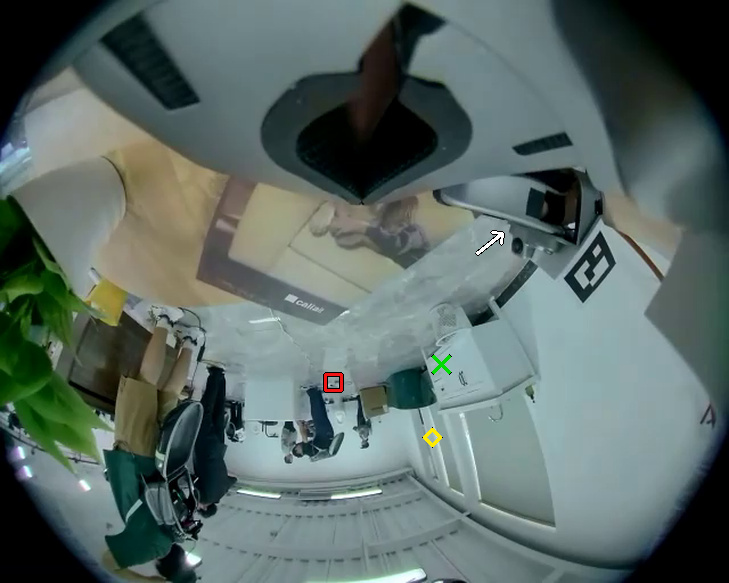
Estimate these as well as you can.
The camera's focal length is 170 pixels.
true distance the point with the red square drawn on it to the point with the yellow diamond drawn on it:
8 feet
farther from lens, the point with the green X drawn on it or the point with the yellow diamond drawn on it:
the point with the yellow diamond drawn on it
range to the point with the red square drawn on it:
9 feet
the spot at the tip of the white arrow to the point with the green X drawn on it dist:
5 feet
